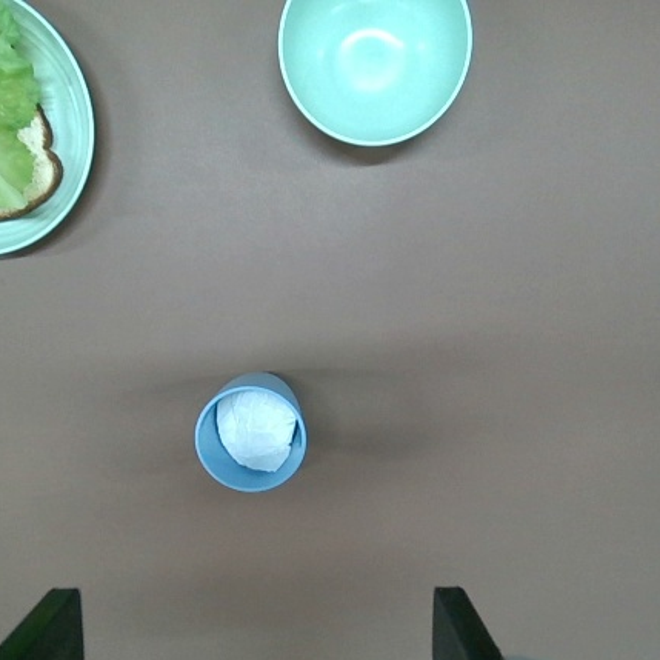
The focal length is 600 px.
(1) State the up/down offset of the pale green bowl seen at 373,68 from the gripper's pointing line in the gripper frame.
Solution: Up 27.2 centimeters
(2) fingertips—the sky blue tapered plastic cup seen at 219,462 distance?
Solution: About 29.4 centimeters
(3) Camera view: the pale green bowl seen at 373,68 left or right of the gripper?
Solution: Right
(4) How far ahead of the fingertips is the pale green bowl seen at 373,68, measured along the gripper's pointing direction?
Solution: About 31.7 centimeters
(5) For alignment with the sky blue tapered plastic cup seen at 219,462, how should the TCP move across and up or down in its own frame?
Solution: Left 5.0 centimeters, down 2.9 centimeters
